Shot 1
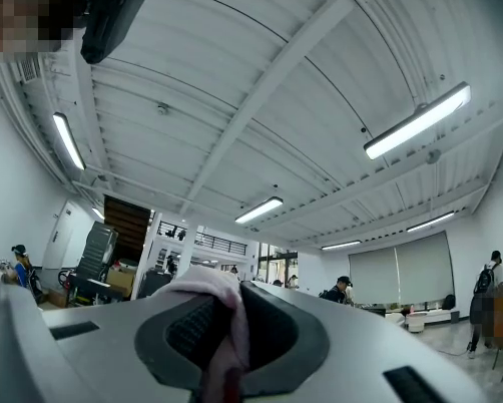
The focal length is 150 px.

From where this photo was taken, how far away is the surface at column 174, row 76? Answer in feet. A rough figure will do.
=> roughly 4 ft
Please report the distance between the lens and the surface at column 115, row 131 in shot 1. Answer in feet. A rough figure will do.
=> roughly 5 ft
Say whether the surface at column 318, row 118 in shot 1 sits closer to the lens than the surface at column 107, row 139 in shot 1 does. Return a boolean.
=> true
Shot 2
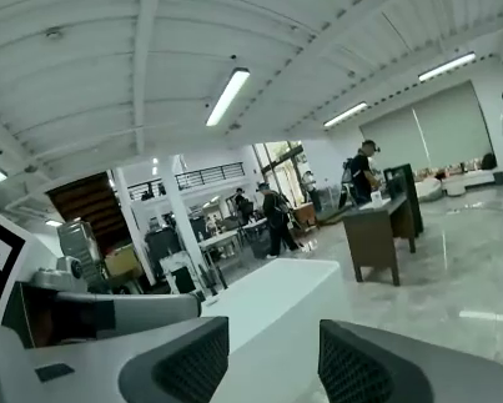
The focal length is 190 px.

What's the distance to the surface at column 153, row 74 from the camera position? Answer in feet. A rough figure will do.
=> roughly 6 ft
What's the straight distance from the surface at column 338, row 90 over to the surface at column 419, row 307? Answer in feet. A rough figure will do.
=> roughly 14 ft
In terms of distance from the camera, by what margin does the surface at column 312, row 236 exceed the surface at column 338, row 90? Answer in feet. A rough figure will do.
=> roughly 3 ft
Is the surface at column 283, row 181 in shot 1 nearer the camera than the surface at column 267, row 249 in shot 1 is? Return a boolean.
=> true
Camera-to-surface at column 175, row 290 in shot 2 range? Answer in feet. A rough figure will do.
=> roughly 9 ft
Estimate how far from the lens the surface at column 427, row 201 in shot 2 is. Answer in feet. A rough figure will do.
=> roughly 12 ft
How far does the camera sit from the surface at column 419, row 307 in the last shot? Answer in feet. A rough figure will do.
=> roughly 3 ft
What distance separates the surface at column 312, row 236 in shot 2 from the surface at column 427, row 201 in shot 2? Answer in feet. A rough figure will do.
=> roughly 10 ft
